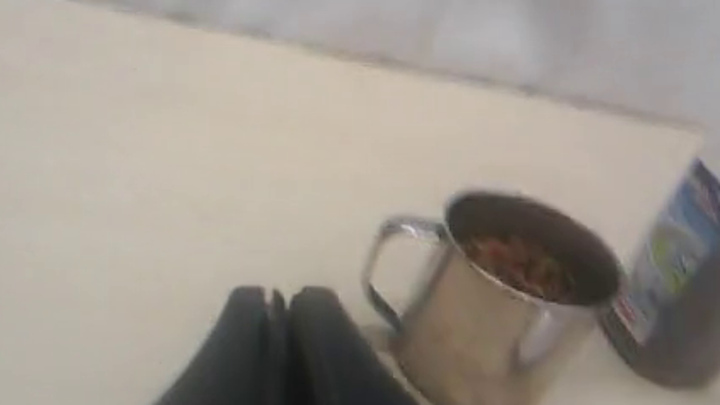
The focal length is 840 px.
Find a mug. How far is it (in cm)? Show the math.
Pixel: (480, 346)
Opposite edges: (385, 223), (567, 357)
Span in pixels = √((567 − 385)² + (357 − 223)²) = 226 px
True span ≈ 9.6 cm
Depth = focal length × true span / span in pixels = 840 × 9.6 / 226 = 35.7 cm
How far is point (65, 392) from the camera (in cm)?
33.8
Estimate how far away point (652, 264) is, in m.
0.426
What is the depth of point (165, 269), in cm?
41.2
